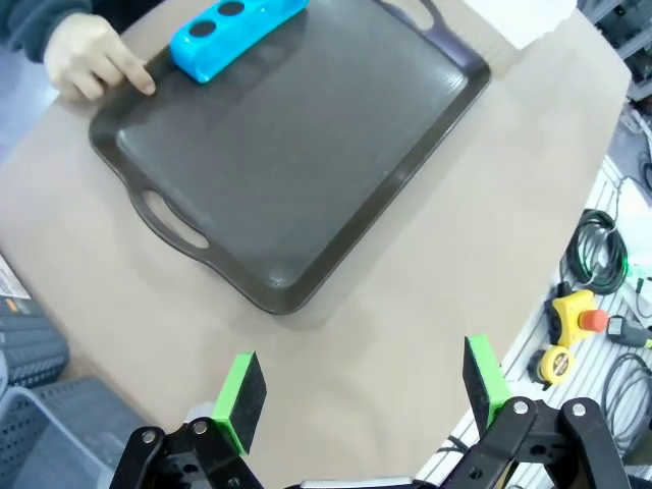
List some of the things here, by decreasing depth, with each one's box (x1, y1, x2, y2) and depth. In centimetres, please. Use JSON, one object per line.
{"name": "white paper", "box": [617, 180, 652, 278], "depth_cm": 59.2}
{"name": "coiled black cable", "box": [565, 209, 628, 295], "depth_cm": 56.8}
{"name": "yellow tape measure", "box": [538, 346, 576, 385], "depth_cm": 50.1}
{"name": "dark gray serving tray", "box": [90, 0, 490, 314], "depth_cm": 35.7}
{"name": "blue plastic holder", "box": [170, 0, 310, 84], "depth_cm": 30.5}
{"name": "gray plastic basket", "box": [0, 314, 69, 395], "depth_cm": 23.3}
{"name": "gray plastic basket", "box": [0, 377, 147, 489], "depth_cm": 18.8}

